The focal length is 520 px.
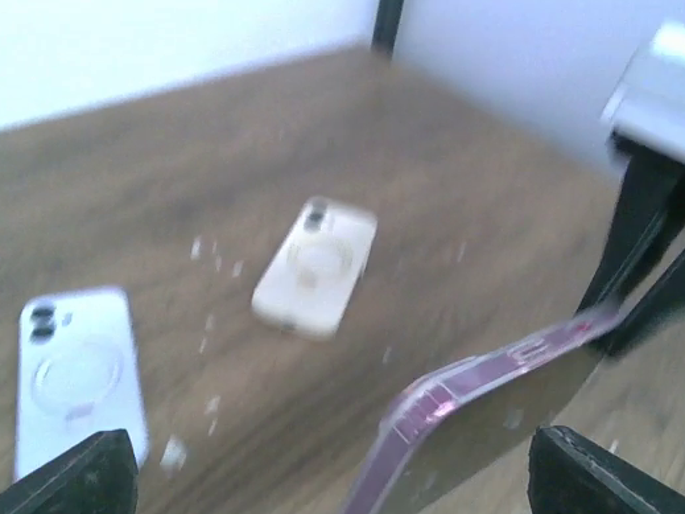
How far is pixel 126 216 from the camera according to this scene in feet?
1.604

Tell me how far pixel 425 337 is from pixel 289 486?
0.168m

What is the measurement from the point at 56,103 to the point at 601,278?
0.613 meters

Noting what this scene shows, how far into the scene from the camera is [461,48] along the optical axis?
0.820 meters

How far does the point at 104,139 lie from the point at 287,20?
340 millimetres

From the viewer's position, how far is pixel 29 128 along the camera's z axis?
573 mm

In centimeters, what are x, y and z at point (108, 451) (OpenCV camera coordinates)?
(-4.0, 3.3, 8.5)

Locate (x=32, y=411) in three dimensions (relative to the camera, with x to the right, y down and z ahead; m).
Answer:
(-0.201, 0.100, 0.325)

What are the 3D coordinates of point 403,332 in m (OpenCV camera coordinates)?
(0.051, 0.063, 0.433)

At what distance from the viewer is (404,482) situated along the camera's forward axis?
0.477ft

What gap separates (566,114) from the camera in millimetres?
736

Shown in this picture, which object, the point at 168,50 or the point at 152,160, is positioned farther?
the point at 168,50

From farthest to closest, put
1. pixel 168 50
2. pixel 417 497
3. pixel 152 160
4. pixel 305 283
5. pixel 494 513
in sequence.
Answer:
pixel 168 50
pixel 152 160
pixel 305 283
pixel 494 513
pixel 417 497

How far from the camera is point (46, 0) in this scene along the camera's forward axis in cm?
53.1

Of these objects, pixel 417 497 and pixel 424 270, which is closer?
pixel 417 497

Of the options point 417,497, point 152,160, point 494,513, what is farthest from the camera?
point 152,160

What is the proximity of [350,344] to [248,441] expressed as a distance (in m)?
0.115

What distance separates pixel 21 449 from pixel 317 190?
1.174 feet

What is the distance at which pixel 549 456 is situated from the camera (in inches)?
3.33

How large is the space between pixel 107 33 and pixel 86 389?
440 millimetres

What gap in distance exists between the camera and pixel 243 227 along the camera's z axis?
1.642ft

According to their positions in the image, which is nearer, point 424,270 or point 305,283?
point 305,283

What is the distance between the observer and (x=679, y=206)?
216 mm
